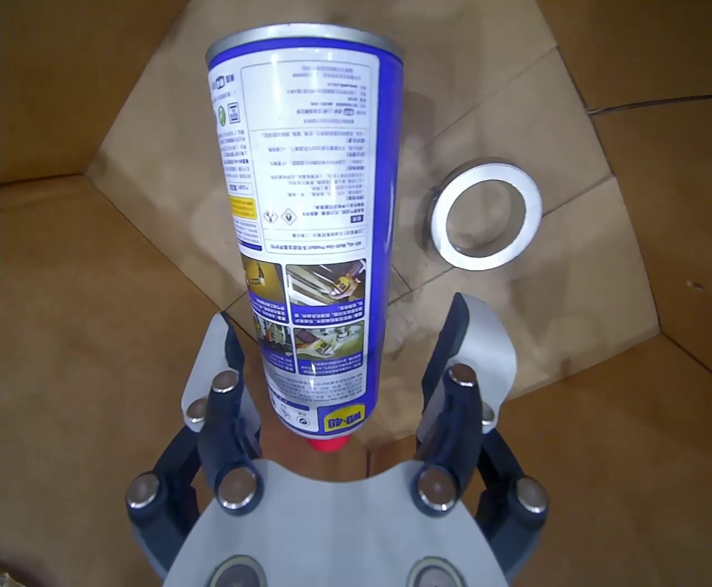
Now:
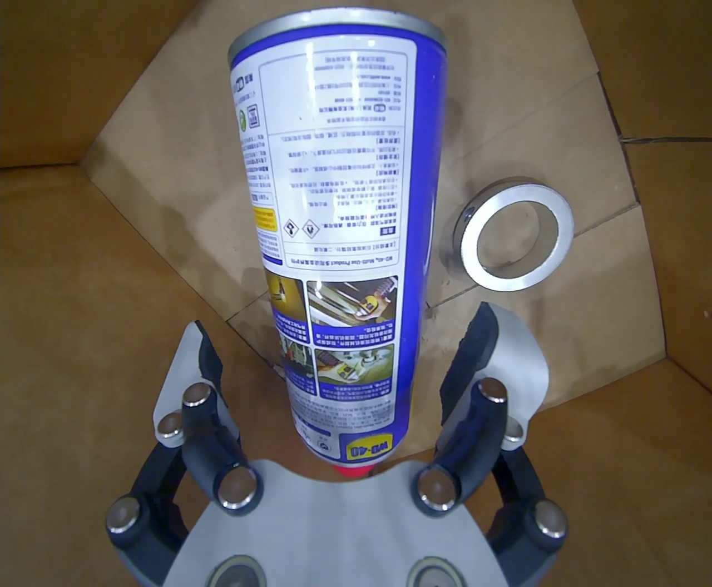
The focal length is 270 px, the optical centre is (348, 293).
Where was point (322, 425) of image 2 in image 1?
[301, 400]
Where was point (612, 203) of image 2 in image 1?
[585, 176]
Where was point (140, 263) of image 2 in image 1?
[143, 260]
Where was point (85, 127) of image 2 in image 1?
[86, 140]
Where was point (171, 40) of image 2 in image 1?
[155, 56]
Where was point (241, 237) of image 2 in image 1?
[231, 231]
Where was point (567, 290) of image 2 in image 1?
[547, 268]
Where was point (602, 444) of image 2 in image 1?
[591, 421]
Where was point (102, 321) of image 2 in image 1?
[109, 310]
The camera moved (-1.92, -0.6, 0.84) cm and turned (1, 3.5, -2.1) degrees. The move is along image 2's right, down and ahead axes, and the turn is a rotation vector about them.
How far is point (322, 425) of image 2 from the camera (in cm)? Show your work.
Same point in image 1: (301, 400)
Lens distortion: small
Corrected for the turn = (301, 400) rotated by (-1, -3.5, 2.1) degrees = (279, 405)
Parallax in x = 279 - 322 = -43 px
Pixels from centre = 279 - 348 = -69 px
Depth = (focal length * move right - pixels from centre * move ahead) / parallax = (270 * (-1.92) - (-69) * 0.84) / (-43) = (-518.4 - (-57.96)) / (-43) = -460.44 / (-43) = 10.7 cm
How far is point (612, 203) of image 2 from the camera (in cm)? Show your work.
Same point in image 1: (585, 176)
Lens distortion: too large to triangulate
Depth ~ 12.0 cm
